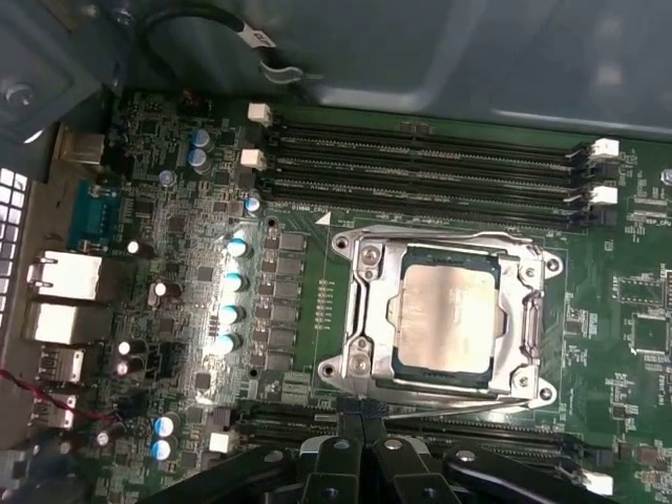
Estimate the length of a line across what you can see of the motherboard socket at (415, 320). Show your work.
True span ≈ 8.5 cm
Edge pixels: (346, 317), (542, 328)
Span in pixels = √((542 − 346)² + (328 − 317)²) = 196 px
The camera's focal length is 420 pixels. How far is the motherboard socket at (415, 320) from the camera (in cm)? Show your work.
Distance from the camera = focal length × true span ÷ span in pixels = 420 × 8.5 ÷ 196 = 18.2 cm
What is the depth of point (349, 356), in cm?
17.7
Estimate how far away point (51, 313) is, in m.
0.16
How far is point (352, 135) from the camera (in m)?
0.19
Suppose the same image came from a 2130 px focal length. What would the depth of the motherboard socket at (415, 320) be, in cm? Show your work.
Distance from the camera = focal length × true span ÷ span in pixels = 2130 × 8.5 ÷ 196 = 92.4 cm
